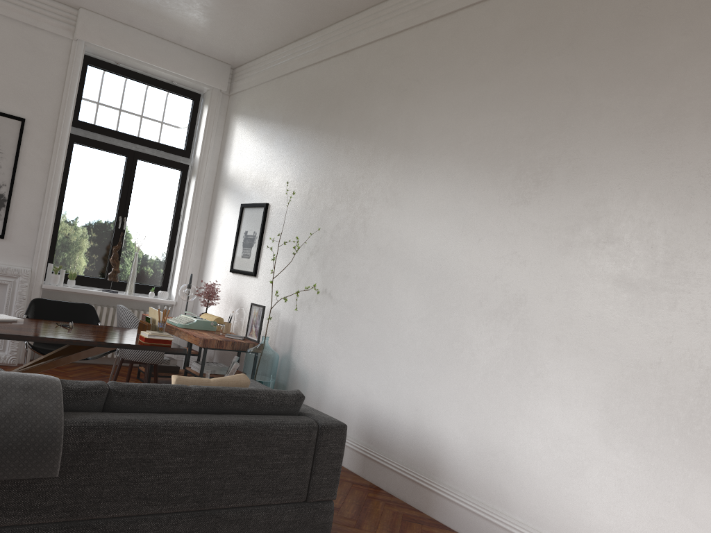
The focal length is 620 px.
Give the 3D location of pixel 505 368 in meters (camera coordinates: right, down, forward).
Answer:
(0.94, 0.55, 3.86)

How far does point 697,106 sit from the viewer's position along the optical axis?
10.3ft

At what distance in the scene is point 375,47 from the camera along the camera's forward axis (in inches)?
217

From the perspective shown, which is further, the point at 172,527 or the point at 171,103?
the point at 171,103

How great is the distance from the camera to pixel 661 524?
298 cm

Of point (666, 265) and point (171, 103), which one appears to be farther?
point (171, 103)

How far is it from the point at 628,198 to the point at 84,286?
6.28m

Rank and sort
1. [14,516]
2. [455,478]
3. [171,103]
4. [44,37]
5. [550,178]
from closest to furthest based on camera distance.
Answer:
1. [14,516]
2. [550,178]
3. [455,478]
4. [44,37]
5. [171,103]

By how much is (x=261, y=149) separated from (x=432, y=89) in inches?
110

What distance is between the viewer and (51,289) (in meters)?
7.13

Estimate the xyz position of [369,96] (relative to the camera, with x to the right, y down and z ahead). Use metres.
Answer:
(0.12, -1.64, 5.49)

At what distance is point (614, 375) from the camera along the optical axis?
10.8 ft

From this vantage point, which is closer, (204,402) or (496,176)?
(204,402)

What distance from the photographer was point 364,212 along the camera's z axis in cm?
528

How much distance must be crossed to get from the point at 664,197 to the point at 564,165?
0.68 metres

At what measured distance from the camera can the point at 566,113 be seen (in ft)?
12.4

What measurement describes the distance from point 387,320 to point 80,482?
264 cm

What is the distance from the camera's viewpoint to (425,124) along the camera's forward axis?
4815 millimetres

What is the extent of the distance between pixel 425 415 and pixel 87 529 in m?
2.34

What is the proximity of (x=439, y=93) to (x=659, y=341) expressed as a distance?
2550mm

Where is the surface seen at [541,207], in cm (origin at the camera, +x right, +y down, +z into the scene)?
(116, -45, 382)

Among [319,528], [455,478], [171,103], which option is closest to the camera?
[319,528]

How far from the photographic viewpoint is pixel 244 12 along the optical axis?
20.4 feet
